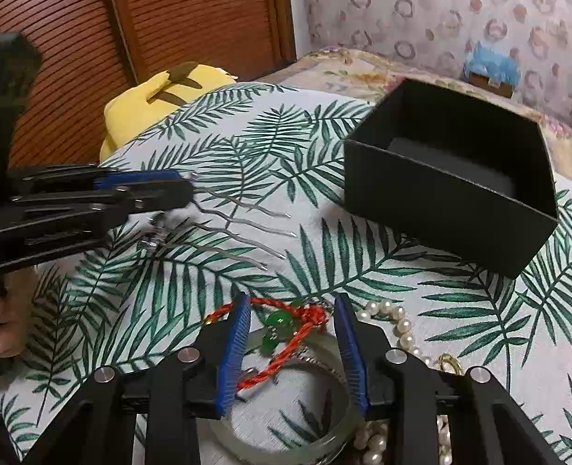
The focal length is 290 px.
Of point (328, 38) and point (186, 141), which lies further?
point (328, 38)

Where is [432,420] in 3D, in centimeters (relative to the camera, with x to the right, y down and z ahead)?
(3.5, 4.5, 5.1)

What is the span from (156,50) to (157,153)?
0.70 m

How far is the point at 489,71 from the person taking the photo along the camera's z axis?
122.0 cm

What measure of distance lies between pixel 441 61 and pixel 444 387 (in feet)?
6.89

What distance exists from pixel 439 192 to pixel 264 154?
0.523 ft

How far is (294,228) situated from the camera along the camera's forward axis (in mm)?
187

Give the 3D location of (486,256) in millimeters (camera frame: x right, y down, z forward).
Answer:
(118, 15, 139)

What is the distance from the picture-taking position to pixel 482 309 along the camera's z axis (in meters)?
0.13

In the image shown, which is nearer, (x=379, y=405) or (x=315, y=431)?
(x=379, y=405)

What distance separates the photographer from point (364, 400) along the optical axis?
6.6 cm

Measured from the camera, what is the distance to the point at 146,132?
324 millimetres

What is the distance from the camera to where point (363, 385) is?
0.231 feet

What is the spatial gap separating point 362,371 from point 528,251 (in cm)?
12.2

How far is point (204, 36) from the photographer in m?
0.82

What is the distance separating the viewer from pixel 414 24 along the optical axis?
1385mm

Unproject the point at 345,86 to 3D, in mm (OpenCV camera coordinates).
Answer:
(224, -552, 967)

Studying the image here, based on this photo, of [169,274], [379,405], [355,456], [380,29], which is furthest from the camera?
[380,29]

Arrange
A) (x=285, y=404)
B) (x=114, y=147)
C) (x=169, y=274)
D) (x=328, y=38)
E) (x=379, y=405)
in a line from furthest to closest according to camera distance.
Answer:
(x=328, y=38)
(x=114, y=147)
(x=169, y=274)
(x=285, y=404)
(x=379, y=405)

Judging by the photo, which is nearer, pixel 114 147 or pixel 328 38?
pixel 114 147

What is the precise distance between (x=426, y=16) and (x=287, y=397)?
210.2 centimetres

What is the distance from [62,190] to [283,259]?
0.15 metres

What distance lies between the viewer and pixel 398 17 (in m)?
1.41
